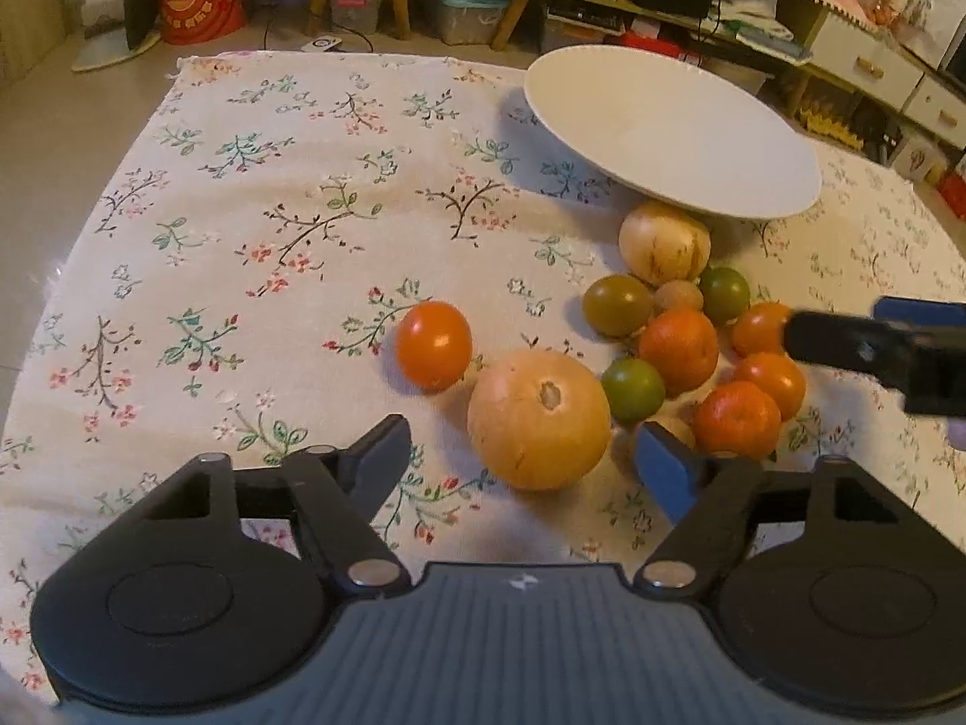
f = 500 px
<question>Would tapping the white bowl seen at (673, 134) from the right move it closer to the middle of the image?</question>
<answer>Yes</answer>
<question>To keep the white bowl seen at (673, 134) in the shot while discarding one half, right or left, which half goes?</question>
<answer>Left</answer>
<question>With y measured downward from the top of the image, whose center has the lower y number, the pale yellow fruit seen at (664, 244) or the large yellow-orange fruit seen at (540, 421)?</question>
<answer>The pale yellow fruit</answer>
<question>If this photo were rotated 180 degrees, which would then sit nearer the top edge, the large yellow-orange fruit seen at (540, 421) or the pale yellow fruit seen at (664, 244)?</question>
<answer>The large yellow-orange fruit</answer>
